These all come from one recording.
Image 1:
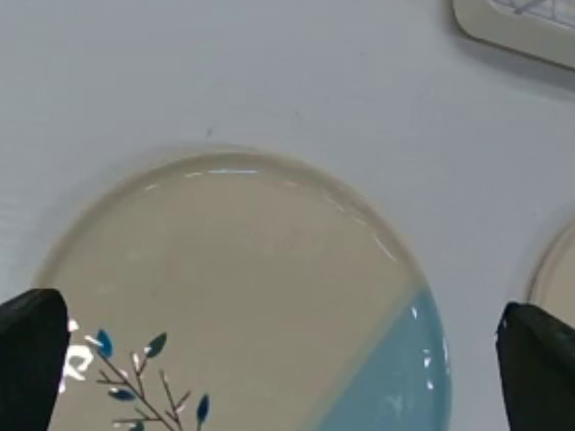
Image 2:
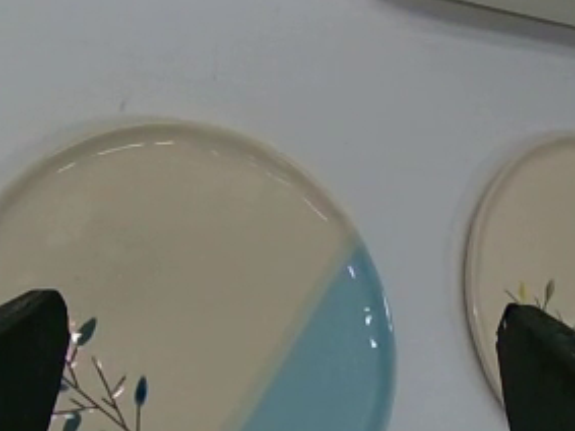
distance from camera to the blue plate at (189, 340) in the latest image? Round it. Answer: 0.36 m.
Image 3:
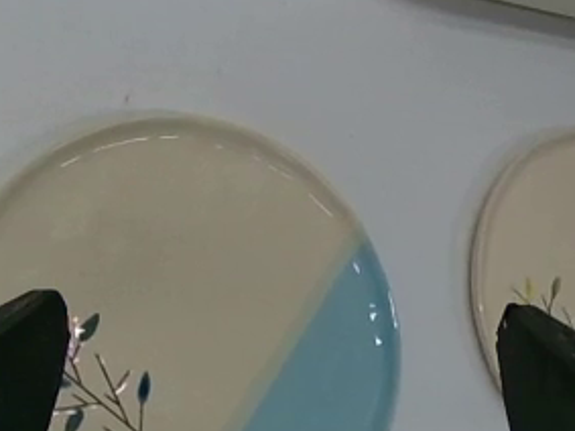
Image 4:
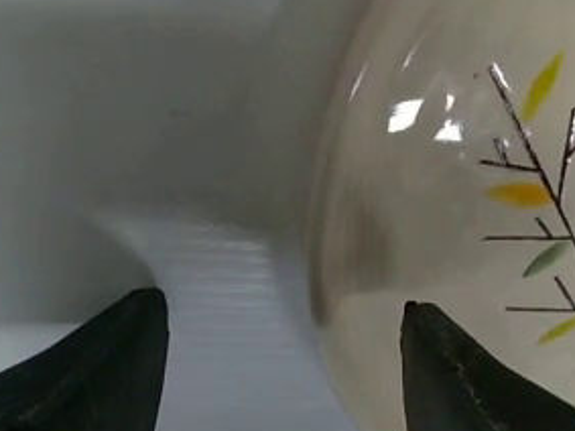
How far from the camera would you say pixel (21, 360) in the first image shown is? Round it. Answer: 0.13 m.
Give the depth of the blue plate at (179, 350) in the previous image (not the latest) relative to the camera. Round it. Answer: 0.35 m.
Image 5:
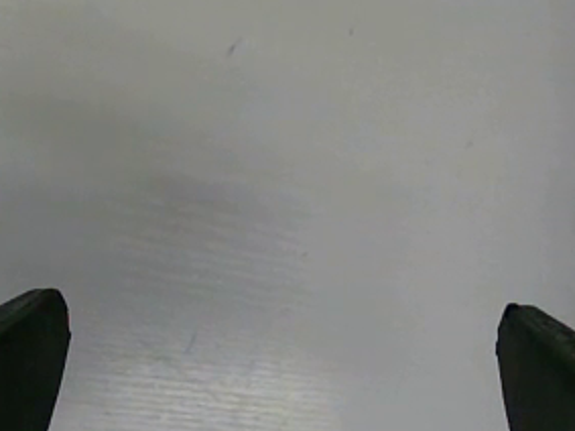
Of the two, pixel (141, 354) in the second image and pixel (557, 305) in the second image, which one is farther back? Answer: Pixel (557, 305) in the second image.
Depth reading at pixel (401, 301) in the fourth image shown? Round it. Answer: 0.16 m.
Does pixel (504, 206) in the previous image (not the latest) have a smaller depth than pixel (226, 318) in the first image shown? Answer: Yes.
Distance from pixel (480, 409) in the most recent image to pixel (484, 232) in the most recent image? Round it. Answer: 0.09 m.
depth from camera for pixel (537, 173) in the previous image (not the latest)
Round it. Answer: 0.15 m.
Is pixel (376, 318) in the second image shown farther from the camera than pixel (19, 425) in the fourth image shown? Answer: Yes.
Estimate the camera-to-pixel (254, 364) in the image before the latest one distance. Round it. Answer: 0.17 m.
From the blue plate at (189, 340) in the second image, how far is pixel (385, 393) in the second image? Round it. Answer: 0.10 m.
